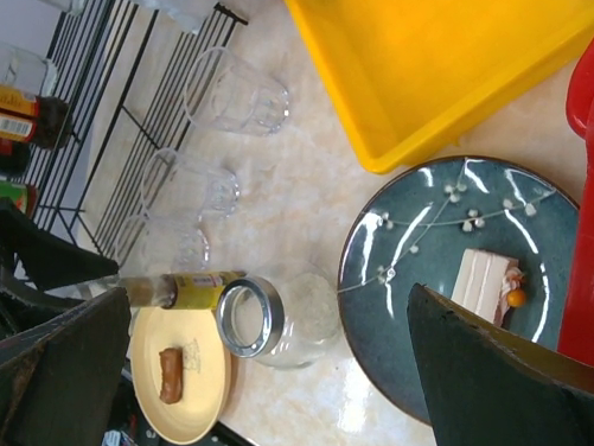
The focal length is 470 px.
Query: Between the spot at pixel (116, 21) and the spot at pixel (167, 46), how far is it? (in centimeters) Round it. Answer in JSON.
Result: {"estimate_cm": 19}
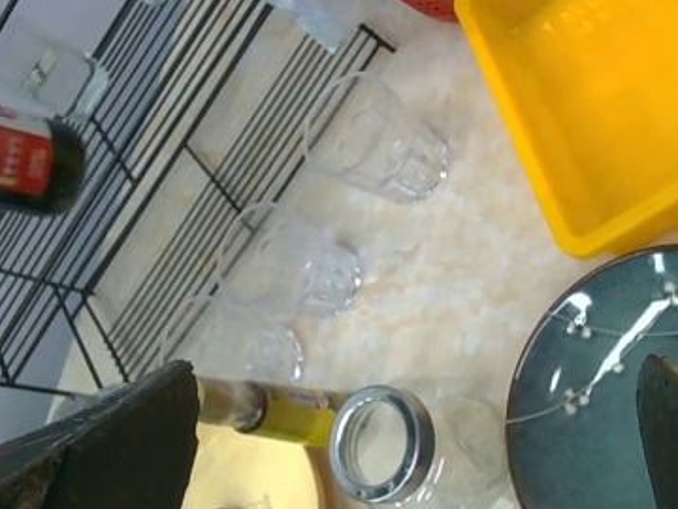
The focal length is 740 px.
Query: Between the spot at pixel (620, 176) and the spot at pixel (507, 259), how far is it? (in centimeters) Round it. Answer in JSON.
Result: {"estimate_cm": 10}
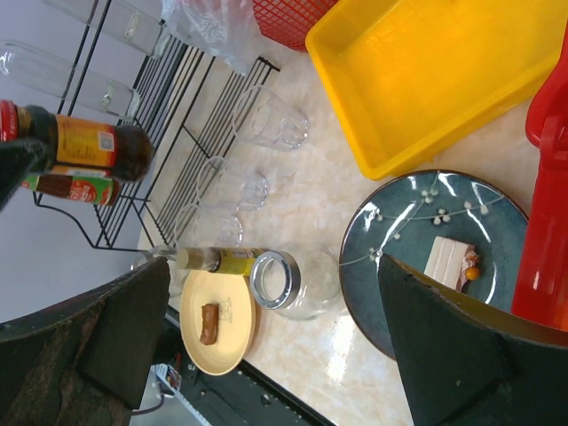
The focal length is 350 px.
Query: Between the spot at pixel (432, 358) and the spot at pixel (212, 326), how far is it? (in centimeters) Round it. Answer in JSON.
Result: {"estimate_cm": 56}
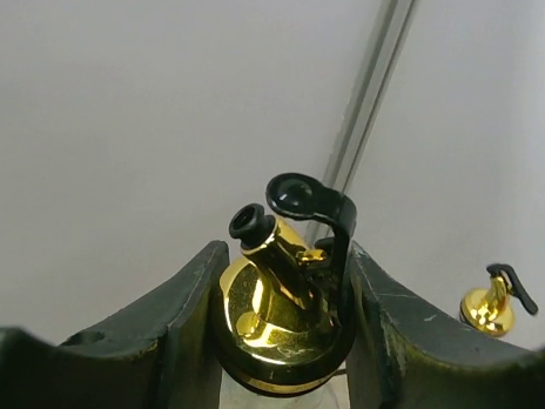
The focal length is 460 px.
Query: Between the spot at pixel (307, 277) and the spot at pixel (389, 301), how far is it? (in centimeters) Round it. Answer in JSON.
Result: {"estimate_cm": 2}
